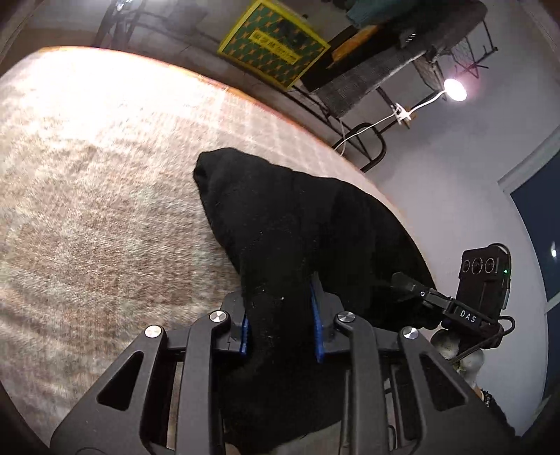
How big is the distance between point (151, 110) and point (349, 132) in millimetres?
1298

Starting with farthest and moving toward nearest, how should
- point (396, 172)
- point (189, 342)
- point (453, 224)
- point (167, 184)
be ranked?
1. point (396, 172)
2. point (453, 224)
3. point (167, 184)
4. point (189, 342)

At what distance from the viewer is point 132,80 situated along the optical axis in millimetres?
182

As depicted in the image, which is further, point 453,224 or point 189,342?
point 453,224

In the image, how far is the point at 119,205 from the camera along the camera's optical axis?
0.13 metres

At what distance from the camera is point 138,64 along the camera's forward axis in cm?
20.0

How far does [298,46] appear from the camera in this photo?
614 millimetres

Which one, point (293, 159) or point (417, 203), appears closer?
point (293, 159)

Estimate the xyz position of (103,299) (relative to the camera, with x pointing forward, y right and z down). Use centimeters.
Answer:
(9.3, -10.7, 4.5)

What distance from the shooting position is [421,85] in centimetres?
101.6

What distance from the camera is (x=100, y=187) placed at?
0.394 ft

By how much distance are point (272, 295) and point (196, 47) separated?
925 millimetres

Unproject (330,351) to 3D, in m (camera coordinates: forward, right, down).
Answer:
(0.071, 0.019, 0.047)

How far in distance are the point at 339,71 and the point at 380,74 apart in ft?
0.56

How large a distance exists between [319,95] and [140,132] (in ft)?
2.49

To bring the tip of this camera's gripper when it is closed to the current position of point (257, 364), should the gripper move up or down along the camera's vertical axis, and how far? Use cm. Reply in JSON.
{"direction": "down", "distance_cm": 2.8}

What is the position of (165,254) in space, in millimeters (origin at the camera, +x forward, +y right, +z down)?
(137, -81, 21)

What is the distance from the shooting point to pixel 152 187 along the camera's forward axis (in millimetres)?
153

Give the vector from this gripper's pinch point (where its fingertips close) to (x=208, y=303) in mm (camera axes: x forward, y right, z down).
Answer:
(10, -51, 20)

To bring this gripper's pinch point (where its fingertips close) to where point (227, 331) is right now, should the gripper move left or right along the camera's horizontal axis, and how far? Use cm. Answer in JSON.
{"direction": "left", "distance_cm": 2.2}

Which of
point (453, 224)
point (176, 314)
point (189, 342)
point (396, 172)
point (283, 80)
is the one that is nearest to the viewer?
point (189, 342)

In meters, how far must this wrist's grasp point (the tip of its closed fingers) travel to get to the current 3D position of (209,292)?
0.06

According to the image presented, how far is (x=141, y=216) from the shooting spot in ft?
0.45

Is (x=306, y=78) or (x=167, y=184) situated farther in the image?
(x=306, y=78)

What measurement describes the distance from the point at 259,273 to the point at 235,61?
33.75 inches

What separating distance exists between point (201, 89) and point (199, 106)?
5.3 centimetres

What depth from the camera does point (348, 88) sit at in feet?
2.18
